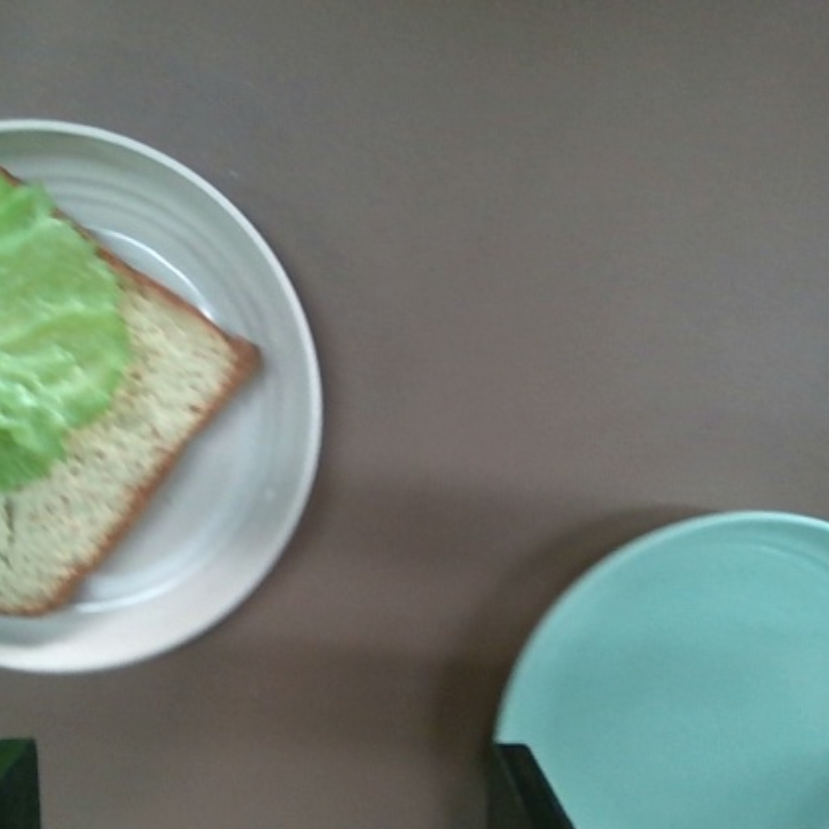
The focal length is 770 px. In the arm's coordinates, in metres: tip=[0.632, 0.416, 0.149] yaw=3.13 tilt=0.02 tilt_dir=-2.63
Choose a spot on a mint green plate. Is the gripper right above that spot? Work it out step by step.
Mint green plate: at (728, 700)
Going straight down, the gripper lands at: (283, 585)
Offset right in the image: about 0.190 m
Offset up in the image: about -0.055 m
Image right, in the arm's axes = (cos(yaw), sin(yaw)) = (cos(3.13), sin(3.13)) = (-1.000, 0.012)
Image up, in the arm's axes = (-sin(yaw), cos(yaw)) = (-0.012, -1.000)
Move = offset right * image right + offset up * image up = 0.190 * (-1.000, 0.012) + (-0.055) * (-0.012, -1.000) = (-0.189, 0.057) m
Target = tip + move = (0.632, 0.416) + (-0.189, 0.057) = (0.443, 0.473) m
Distance to move = sqrt((-0.189)^2 + 0.057^2) = 0.197 m
Lined up (within 0.02 m)? 0.197 >= 0.02, so no
